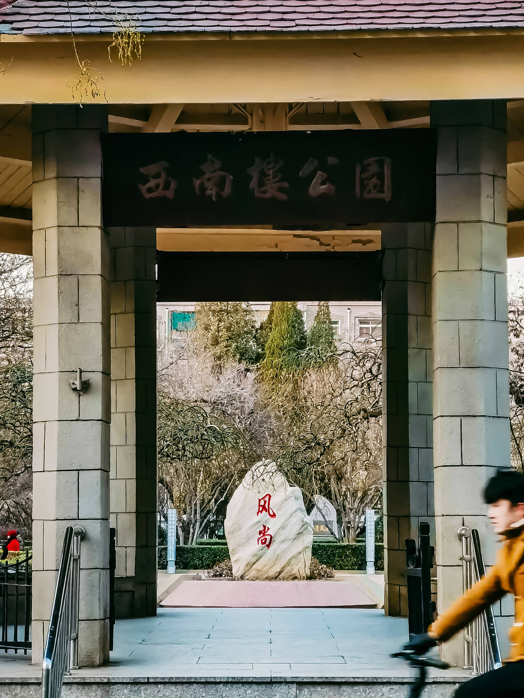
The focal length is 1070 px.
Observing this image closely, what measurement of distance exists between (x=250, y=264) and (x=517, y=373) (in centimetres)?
789

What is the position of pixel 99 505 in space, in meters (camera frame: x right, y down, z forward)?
(-1.42, 1.37, 9.33)

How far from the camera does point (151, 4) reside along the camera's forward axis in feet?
31.0

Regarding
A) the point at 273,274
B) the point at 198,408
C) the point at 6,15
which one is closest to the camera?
the point at 6,15

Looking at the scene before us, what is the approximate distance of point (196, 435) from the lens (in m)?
24.8

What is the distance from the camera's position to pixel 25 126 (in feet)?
41.2

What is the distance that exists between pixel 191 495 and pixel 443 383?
2897 centimetres

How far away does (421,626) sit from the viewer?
995 centimetres

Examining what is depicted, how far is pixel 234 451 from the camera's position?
2801 cm

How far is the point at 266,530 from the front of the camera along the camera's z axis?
2567 cm

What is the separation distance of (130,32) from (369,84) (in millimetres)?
2175

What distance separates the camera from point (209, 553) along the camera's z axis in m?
35.6

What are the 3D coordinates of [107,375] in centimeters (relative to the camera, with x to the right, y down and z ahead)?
(-142, 24, 983)

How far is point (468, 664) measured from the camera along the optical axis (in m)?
8.82

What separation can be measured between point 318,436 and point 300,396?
7304 mm

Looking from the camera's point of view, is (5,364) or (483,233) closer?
(483,233)

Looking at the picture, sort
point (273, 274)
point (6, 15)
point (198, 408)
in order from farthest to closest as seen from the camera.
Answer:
point (198, 408) → point (273, 274) → point (6, 15)

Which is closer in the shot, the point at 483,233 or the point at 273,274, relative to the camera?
the point at 483,233

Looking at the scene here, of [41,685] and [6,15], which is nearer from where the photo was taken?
[41,685]

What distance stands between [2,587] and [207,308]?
33478 millimetres

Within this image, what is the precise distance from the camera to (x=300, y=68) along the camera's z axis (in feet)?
30.0

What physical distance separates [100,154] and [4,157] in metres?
3.45

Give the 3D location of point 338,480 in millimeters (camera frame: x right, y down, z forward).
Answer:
(2622, 4498, 36510)
